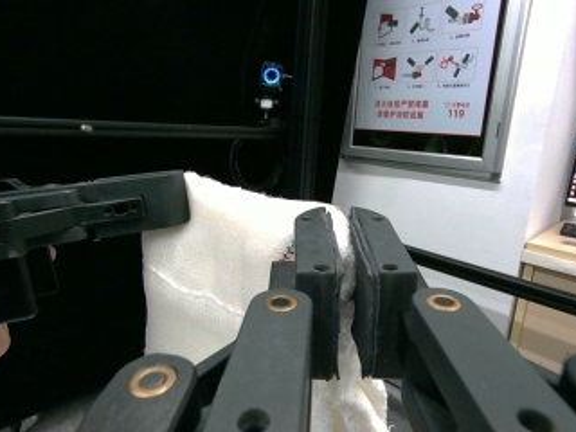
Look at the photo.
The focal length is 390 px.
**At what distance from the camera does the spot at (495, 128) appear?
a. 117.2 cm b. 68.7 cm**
a

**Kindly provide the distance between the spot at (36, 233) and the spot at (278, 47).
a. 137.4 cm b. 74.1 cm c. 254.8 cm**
a

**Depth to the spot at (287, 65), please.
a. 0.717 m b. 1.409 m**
b

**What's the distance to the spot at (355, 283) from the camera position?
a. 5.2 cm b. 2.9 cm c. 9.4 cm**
c

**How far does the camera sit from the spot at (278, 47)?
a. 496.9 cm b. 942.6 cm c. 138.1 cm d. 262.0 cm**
c

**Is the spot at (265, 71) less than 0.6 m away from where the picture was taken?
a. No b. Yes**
a

